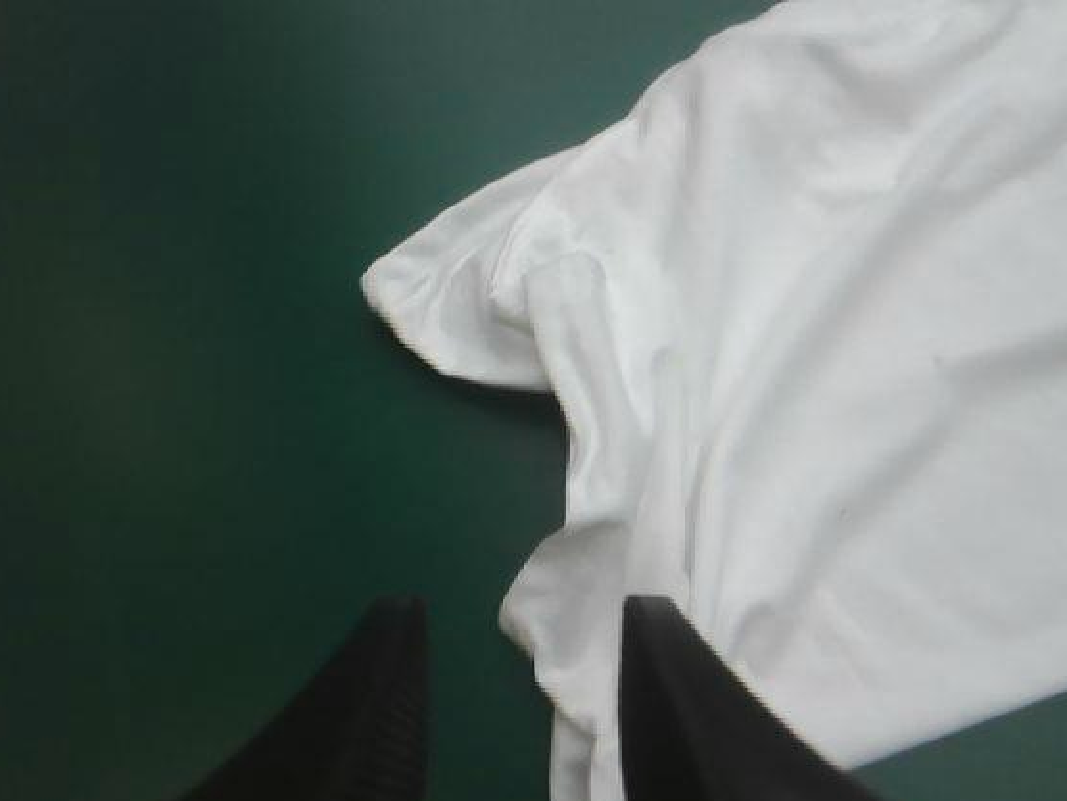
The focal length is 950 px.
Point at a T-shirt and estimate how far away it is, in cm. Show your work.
Location: (822, 302)
Opposite edges: (715, 38), (956, 729)
Apparent size = sqrt((956 - 715)^2 + (729 - 38)^2) = 732 px
True size ≈ 31.6 cm
Depth = focal length * true size / apparent size = 950 * 31.6 / 732 = 41.0 cm
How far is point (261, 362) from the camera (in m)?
0.429
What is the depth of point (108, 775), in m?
0.384
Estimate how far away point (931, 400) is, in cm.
38.9
